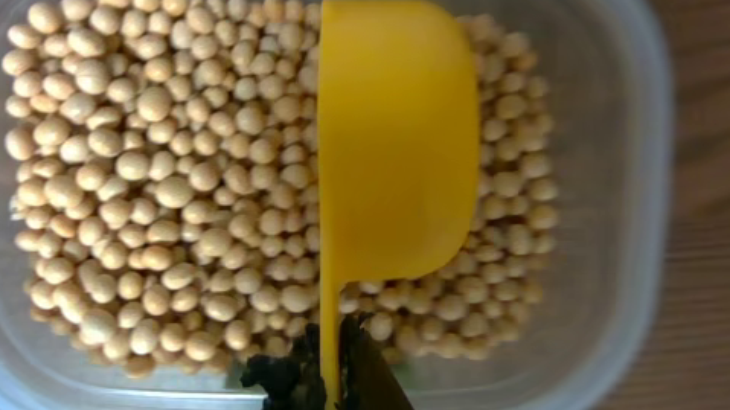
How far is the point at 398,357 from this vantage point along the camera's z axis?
0.419 ft

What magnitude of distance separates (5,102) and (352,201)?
8.3 centimetres

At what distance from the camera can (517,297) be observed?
0.14 metres

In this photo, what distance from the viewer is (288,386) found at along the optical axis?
0.253 ft

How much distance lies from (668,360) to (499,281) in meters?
0.11

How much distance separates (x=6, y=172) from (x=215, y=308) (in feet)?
0.19

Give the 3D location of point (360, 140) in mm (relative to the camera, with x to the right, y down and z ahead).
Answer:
(-1, -12, 93)

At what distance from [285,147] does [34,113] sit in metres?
0.06

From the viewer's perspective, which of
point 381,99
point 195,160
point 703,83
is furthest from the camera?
point 703,83

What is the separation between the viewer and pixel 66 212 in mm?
112

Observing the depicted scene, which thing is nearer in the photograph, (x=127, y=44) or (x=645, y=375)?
(x=127, y=44)

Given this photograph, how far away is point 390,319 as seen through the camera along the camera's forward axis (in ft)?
0.42

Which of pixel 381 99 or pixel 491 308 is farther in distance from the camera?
pixel 491 308

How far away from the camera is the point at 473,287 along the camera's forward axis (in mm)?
131

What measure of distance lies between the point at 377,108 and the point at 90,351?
8.9 cm

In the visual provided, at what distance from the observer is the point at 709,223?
0.647 feet

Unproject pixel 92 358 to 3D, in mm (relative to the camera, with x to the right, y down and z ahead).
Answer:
(-66, 37, 113)

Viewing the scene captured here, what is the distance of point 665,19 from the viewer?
0.610ft

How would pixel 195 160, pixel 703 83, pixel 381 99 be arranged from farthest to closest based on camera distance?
pixel 703 83 → pixel 195 160 → pixel 381 99

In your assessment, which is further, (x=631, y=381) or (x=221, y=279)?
(x=631, y=381)

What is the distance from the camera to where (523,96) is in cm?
13.3

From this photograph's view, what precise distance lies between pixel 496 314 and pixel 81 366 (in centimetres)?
10.4

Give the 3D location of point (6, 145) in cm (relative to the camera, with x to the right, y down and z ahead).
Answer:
(-8.3, -1.4, 10.6)
